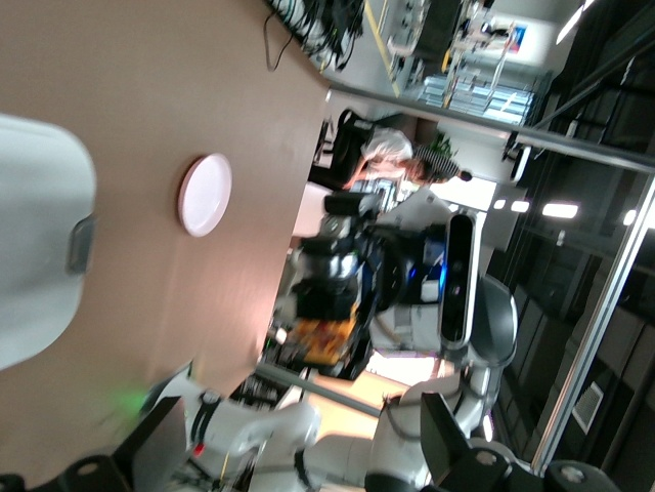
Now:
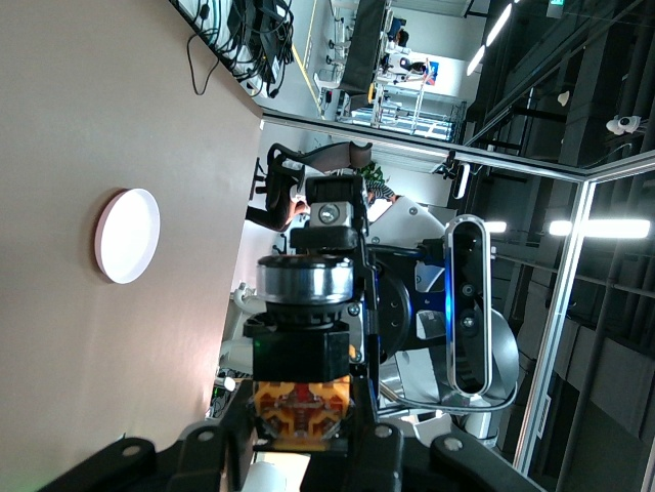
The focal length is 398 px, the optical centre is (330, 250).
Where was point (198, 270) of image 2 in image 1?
[260, 229]
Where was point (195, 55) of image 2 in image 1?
[271, 34]
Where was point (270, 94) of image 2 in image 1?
[338, 67]
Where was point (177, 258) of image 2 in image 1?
[243, 217]
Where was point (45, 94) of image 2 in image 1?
[150, 76]
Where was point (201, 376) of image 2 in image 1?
[256, 323]
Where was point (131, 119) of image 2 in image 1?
[213, 94]
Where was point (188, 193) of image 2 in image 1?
[257, 159]
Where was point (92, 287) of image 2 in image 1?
[174, 236]
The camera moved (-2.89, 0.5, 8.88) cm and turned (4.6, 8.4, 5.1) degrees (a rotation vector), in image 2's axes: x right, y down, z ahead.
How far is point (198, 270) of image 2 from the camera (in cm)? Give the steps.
Match in image 1: (260, 229)
Lens distortion: small
Without the rotation = (260, 229) rotated by (-4.6, -8.4, -5.1) degrees = (198, 270)
Shift in x = 198 - 198 = 0 px, too small to triangulate
Depth by eye ≈ 117.0 cm
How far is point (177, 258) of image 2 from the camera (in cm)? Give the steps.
Match in image 1: (243, 217)
Lens distortion: small
Without the rotation = (243, 217) rotated by (-4.6, -8.4, -5.1) degrees = (178, 259)
Shift in x = 178 - 177 = 1 px, too small to triangulate
Depth by eye ≈ 101.5 cm
